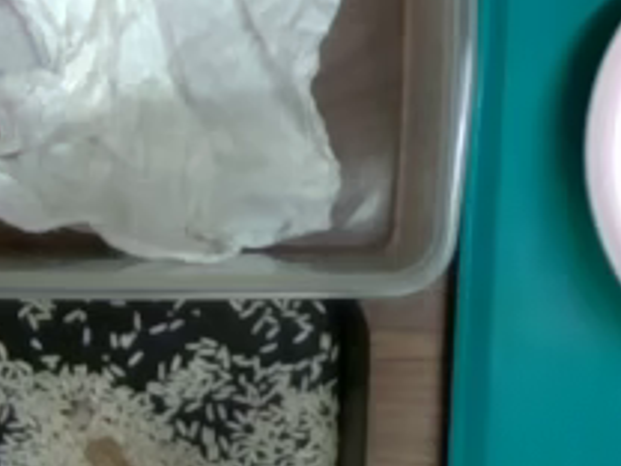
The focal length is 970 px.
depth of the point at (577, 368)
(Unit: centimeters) 39.4 cm.
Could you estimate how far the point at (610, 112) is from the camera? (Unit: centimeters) 37.5 cm.
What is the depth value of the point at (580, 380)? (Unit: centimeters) 39.4 cm.
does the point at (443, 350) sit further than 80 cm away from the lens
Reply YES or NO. NO.
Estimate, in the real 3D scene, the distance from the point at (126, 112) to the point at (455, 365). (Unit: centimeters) 16.1 cm.
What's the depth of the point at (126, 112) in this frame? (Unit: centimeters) 38.2 cm.
